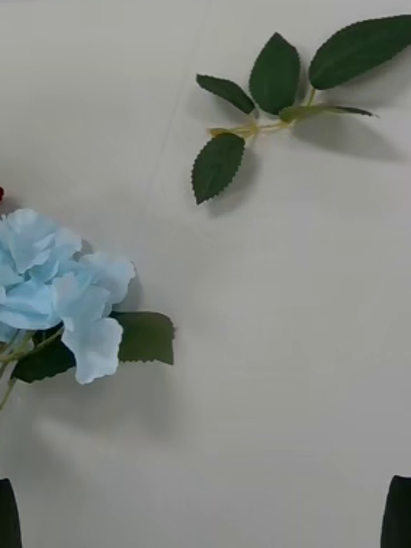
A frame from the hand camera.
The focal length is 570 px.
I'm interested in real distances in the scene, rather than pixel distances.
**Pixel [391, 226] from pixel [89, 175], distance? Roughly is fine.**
0.20 meters

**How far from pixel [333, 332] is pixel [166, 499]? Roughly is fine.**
0.12 meters

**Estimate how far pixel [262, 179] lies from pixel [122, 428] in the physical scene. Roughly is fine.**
0.16 meters

